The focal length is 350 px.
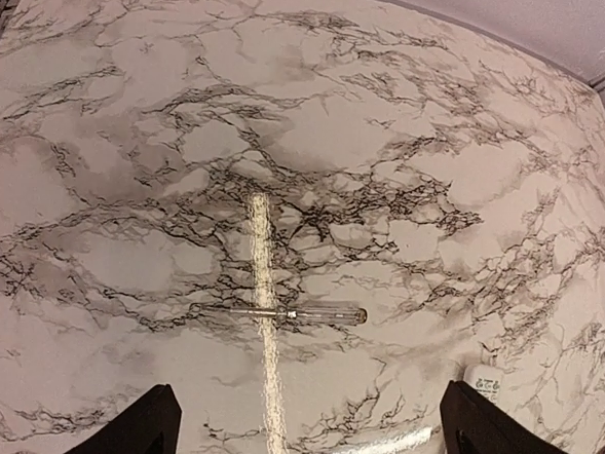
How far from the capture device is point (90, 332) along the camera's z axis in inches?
8.85

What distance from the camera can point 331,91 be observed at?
338mm

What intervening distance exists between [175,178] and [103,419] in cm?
20.5

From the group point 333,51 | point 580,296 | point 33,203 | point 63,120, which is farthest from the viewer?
point 580,296

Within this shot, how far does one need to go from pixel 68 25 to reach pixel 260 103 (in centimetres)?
24.7

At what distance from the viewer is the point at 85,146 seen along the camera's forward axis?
0.846 feet

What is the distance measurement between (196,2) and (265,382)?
39.5cm

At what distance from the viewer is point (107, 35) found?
0.288m

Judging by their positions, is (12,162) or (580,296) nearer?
(12,162)

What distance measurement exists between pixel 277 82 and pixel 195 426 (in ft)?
1.038

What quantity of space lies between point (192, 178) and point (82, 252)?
11.0cm

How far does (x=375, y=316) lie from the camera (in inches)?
11.39

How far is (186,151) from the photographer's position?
28.2cm

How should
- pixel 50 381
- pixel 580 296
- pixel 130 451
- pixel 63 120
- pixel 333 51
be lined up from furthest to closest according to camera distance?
pixel 580 296 > pixel 333 51 > pixel 63 120 > pixel 50 381 > pixel 130 451

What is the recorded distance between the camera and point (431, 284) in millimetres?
313

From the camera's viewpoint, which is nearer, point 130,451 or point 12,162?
point 130,451

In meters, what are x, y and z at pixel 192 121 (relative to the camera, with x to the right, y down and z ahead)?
(-0.098, -0.094, 0.290)

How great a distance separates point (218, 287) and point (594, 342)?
20.63 inches

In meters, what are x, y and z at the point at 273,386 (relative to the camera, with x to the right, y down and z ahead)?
(-0.023, 0.125, 0.252)

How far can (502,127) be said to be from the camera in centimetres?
40.5

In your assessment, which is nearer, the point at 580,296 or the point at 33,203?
the point at 33,203

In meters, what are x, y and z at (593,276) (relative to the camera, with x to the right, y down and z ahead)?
(0.444, 0.076, 0.398)

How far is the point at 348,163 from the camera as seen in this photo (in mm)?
321
